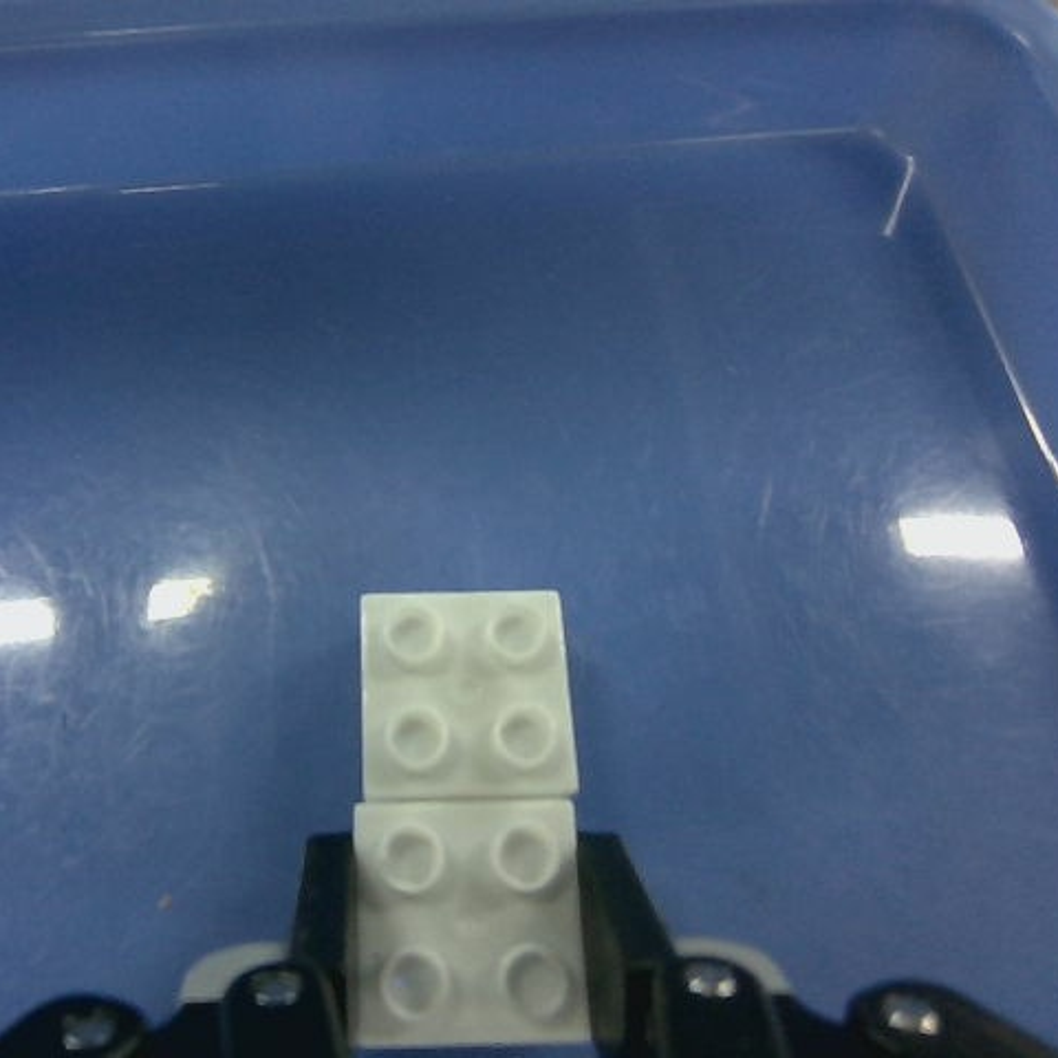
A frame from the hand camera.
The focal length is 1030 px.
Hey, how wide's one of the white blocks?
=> 0.031m.
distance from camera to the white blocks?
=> 0.153m.
